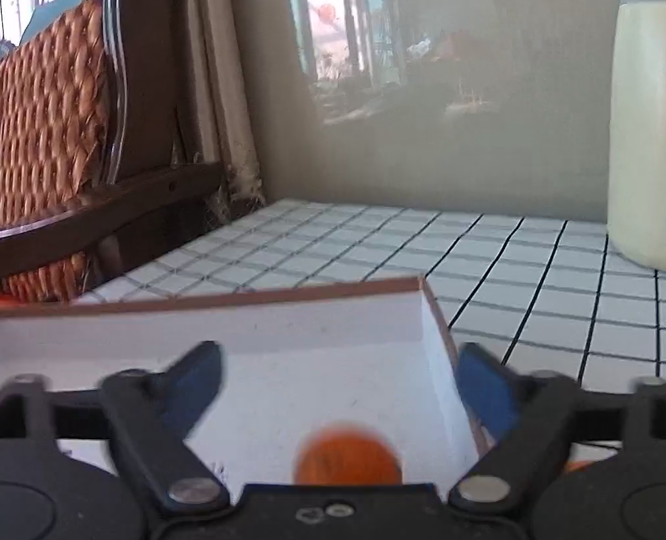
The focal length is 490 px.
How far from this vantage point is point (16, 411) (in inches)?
3.00

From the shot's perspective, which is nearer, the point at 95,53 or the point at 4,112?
the point at 95,53

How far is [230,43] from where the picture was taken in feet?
2.05

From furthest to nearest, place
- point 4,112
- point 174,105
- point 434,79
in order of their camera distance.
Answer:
point 4,112 → point 174,105 → point 434,79

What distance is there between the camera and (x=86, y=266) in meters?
0.60

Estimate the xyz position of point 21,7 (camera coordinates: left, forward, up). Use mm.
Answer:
(1177, 1370, 952)

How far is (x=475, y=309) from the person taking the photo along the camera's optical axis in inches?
13.29

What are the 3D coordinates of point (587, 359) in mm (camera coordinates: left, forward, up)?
(-150, 262, -56)

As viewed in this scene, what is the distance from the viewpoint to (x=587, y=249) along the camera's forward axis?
39.9cm

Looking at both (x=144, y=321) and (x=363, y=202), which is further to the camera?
(x=363, y=202)

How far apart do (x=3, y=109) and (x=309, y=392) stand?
0.94 meters

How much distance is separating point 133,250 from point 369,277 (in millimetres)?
330

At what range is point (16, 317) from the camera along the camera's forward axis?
1.028 ft

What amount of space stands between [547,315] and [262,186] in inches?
19.83

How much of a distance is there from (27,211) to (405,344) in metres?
0.70

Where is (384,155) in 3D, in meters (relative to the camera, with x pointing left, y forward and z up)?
(-0.064, 0.597, 0.141)

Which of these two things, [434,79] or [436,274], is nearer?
[436,274]

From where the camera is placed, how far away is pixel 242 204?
705 mm

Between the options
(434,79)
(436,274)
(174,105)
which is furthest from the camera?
(174,105)

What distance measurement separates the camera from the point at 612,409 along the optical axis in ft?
0.25

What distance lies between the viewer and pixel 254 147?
705 mm

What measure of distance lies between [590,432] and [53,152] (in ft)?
2.48

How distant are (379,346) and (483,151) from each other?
317 mm
